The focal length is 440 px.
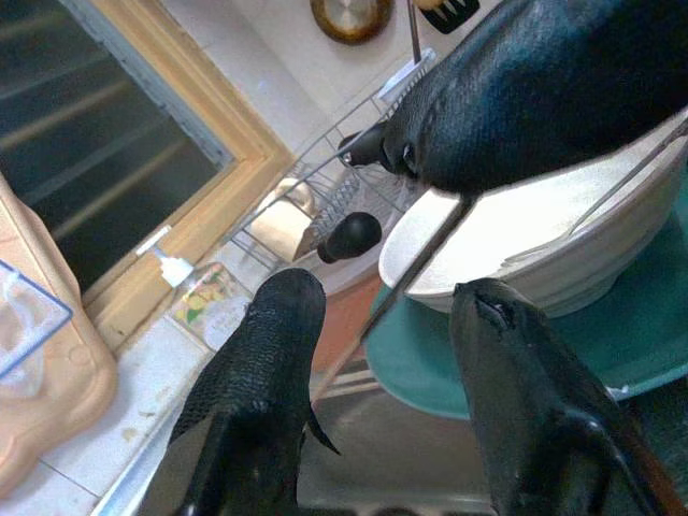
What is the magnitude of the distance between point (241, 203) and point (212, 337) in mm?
286

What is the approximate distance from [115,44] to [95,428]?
581 mm

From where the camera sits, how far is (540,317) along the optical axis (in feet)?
0.245

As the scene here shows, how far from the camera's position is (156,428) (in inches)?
18.49

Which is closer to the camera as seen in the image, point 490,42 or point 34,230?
point 490,42

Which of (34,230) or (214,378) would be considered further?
(34,230)

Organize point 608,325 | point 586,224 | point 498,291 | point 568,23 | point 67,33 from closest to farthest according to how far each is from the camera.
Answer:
point 568,23, point 498,291, point 586,224, point 608,325, point 67,33

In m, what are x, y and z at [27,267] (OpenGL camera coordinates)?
(-0.332, -0.006, -0.446)

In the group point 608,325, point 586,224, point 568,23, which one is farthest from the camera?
point 608,325

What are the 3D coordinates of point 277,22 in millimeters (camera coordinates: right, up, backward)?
(-131, 443, -801)

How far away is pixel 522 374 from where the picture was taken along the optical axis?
0.067 meters

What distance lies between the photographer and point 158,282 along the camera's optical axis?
54.2cm

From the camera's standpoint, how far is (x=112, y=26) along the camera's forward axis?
2.233 feet

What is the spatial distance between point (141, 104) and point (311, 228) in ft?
1.234

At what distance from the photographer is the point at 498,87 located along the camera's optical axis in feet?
0.217

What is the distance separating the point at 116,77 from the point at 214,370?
0.767 meters

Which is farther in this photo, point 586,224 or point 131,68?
point 131,68

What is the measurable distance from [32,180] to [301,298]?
61.6cm

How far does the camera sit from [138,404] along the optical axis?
47.1cm

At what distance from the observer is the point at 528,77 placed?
6.5 cm

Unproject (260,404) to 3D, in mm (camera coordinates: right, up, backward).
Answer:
(-12, -20, -61)

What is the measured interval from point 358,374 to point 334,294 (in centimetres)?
15.3

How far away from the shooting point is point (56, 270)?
18.46 inches
